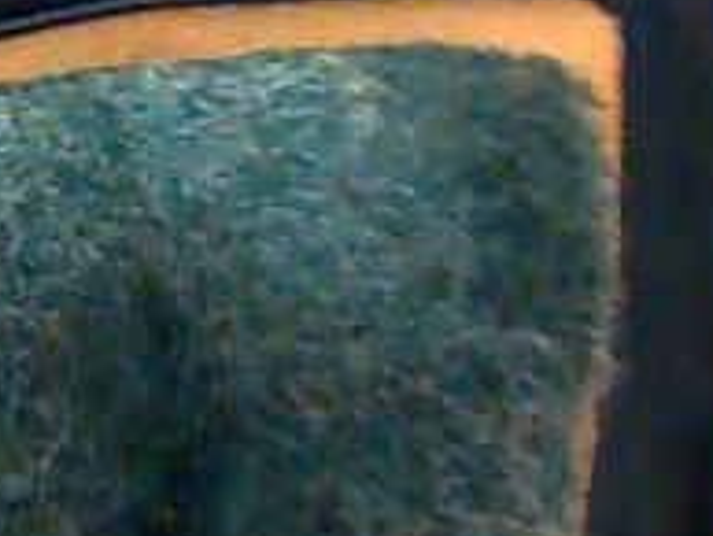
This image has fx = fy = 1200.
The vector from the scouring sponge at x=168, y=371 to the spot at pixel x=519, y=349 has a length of 2.2 centimetres.
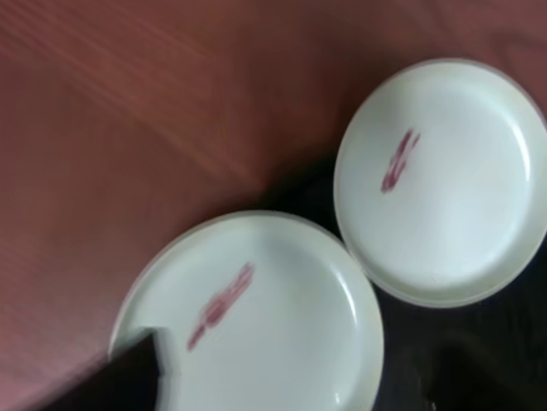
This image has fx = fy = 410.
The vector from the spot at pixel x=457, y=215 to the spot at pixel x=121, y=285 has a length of 26.2 centimetres.
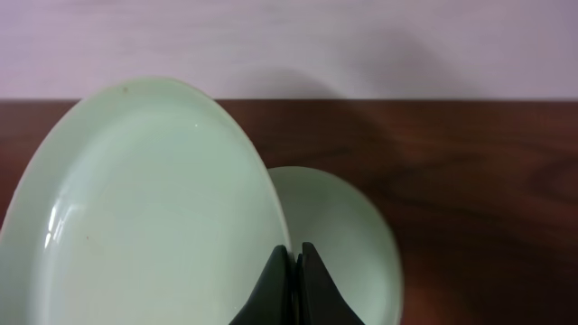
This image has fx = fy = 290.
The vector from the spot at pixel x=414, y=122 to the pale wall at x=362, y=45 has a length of 10.1 centimetres.
